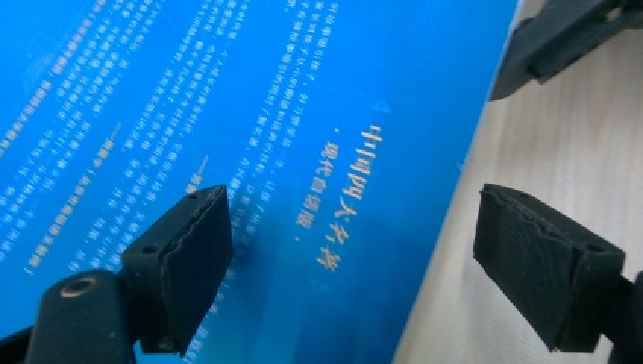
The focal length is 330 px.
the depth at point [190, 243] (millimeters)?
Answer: ~69 mm.
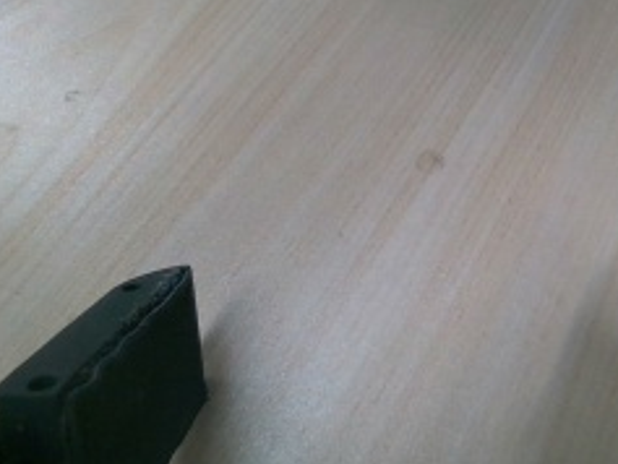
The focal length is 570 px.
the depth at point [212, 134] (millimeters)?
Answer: ~133 mm.
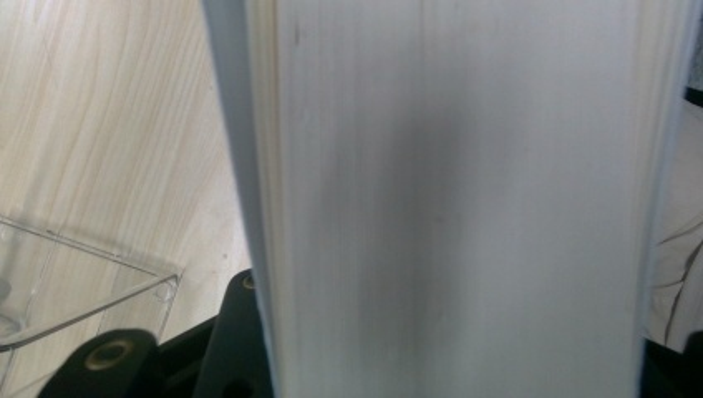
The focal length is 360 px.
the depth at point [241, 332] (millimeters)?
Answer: ~68 mm.
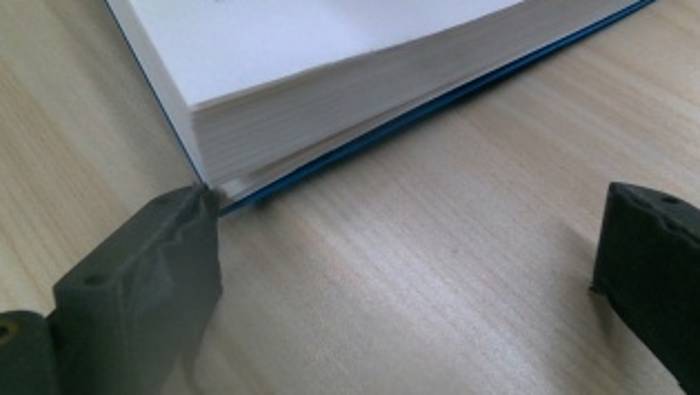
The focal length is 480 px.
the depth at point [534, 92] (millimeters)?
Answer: ~125 mm.
